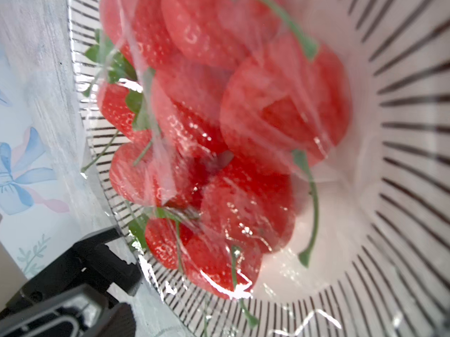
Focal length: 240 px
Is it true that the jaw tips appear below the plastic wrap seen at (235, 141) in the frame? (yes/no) yes
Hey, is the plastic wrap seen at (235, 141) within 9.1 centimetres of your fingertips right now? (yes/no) yes
